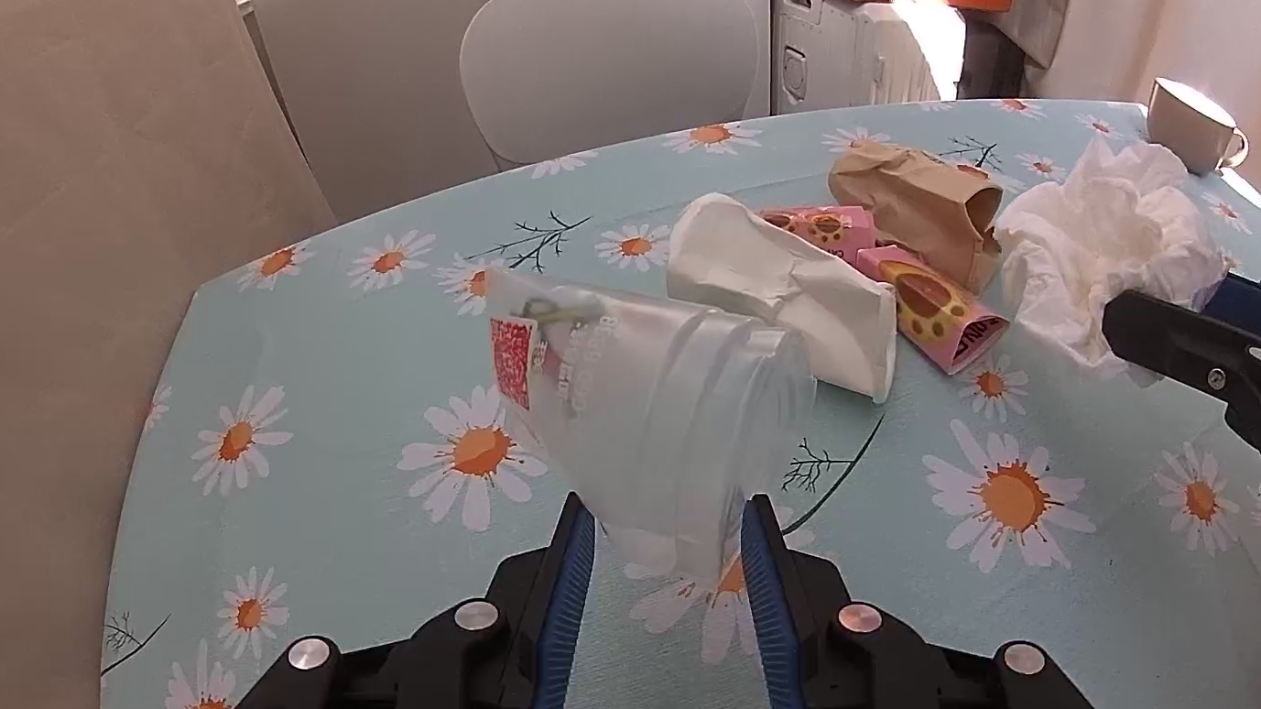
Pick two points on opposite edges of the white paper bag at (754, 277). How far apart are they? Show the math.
Real size ≈ 8.9 cm
Edges: (671, 231), (894, 354)
Size in pixels = √((894 - 671)² + (354 - 231)²) = 255 px
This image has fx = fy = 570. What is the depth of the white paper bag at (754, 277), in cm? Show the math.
Depth = focal length × real size / size in pixels = 570 × 8.9 / 255 = 19.9 cm
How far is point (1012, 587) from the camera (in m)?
0.15
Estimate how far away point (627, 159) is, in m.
0.34
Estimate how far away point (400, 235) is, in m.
0.31
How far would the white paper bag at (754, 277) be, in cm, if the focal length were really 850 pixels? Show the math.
Depth = focal length × real size / size in pixels = 850 × 8.9 / 255 = 29.7 cm
